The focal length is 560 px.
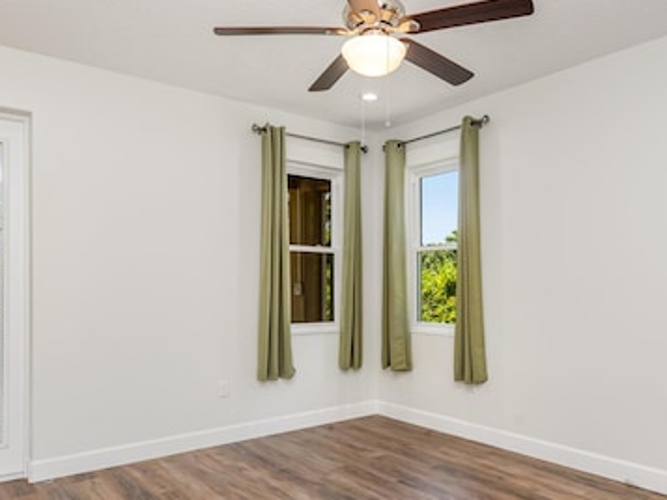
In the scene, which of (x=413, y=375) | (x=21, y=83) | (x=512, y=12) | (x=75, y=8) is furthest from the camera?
(x=413, y=375)

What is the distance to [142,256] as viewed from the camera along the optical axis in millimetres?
4314

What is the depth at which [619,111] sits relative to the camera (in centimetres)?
363

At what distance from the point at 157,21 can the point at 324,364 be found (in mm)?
3174

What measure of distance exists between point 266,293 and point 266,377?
28.1 inches

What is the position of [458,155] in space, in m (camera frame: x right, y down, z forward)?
(1.10, -0.81, 4.81)

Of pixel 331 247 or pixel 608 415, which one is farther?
pixel 331 247

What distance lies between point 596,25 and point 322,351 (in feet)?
11.4

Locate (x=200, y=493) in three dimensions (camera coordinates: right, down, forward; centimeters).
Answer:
(-82, 153, 350)

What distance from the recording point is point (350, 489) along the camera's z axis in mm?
3497

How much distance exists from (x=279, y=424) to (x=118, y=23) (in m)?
3.28

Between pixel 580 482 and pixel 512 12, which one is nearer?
pixel 512 12

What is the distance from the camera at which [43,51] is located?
3.95 meters

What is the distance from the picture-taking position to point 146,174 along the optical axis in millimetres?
4369

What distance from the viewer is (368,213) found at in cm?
558

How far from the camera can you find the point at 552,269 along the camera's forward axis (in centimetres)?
401

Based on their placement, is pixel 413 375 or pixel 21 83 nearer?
pixel 21 83

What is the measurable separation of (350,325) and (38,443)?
263 centimetres

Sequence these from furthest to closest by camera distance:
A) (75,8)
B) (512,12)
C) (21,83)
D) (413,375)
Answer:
1. (413,375)
2. (21,83)
3. (75,8)
4. (512,12)

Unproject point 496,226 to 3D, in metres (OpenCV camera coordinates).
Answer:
(1.33, -0.19, 4.44)

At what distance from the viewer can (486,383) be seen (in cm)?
445

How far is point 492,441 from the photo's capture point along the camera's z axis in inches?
171

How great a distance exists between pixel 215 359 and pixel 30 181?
1.84m
